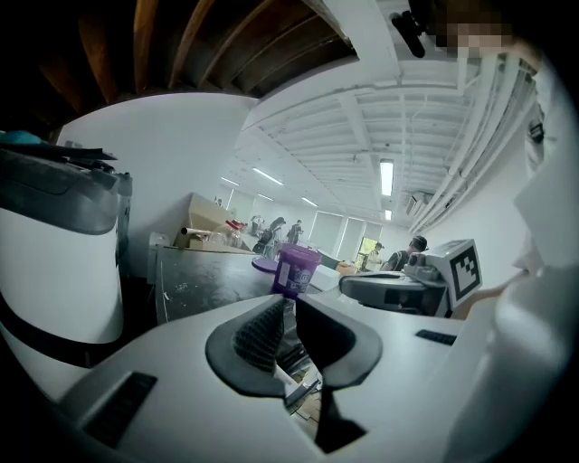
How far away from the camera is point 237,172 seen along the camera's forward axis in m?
4.31

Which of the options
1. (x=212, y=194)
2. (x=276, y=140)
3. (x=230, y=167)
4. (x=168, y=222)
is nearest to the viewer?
(x=168, y=222)

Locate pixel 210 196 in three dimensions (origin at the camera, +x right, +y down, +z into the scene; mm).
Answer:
(-897, -364, 1418)

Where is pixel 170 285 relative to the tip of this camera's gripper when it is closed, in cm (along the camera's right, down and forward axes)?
(-31.9, 9.7, 16.8)

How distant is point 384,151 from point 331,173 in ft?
5.57

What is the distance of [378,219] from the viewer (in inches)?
153.61

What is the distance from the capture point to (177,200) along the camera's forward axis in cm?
114.8

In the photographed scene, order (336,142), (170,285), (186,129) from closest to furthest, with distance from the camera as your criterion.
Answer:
(170,285) → (186,129) → (336,142)

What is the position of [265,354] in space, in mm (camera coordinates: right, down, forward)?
(-17, 91, 77)

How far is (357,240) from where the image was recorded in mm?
4004

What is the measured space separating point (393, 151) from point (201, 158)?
2469mm

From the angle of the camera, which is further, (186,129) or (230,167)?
(230,167)

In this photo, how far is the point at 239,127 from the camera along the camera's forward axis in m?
1.38

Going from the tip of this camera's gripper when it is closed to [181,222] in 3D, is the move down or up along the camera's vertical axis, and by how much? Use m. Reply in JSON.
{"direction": "up", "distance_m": 0.112}

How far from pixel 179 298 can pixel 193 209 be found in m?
1.18

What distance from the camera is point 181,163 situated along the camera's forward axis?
105.5 cm

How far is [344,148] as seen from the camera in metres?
2.10

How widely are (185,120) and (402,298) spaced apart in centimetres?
176.3

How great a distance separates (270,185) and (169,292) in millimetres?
4504

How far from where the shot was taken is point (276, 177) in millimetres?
4218

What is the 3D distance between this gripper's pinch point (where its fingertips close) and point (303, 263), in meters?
0.35

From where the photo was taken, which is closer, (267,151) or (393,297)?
(393,297)

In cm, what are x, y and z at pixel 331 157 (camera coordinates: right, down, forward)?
(86.5, -143.7, 252.9)

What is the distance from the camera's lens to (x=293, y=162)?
9.989ft

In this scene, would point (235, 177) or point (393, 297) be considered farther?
point (235, 177)

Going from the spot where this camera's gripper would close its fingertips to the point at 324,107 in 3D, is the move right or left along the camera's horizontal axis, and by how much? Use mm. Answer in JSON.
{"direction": "right", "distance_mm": 439}

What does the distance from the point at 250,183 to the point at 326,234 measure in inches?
123.98
